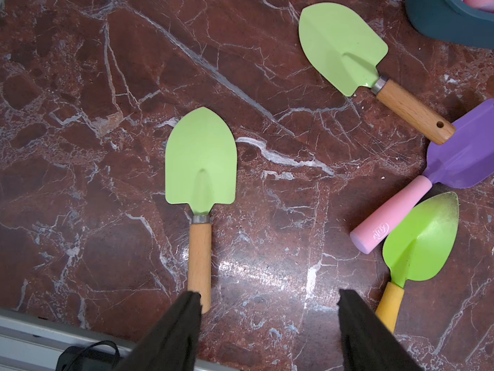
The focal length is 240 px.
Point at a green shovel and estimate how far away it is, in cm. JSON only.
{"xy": [200, 146], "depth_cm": 25.3}
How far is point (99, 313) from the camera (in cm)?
25.9
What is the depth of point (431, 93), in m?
0.268
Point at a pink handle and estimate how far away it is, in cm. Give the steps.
Position in the image: (390, 214)
Edge pixels: (356, 246), (426, 177)
Size in pixels = sqrt((426 - 356)^2 + (246 - 177)^2) = 98 px
True size ≈ 10.4 cm
Distance from the camera = focal length * true size / size in pixels = 240 * 10.4 / 98 = 25.5 cm
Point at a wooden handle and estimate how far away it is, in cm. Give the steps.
Position in the image: (397, 99)
Edge pixels: (382, 88), (449, 138)
Size in pixels = sqrt((449 - 382)^2 + (138 - 88)^2) = 84 px
True size ≈ 7.9 cm
Distance from the camera = focal length * true size / size in pixels = 240 * 7.9 / 84 = 22.6 cm
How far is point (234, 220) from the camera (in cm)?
26.1
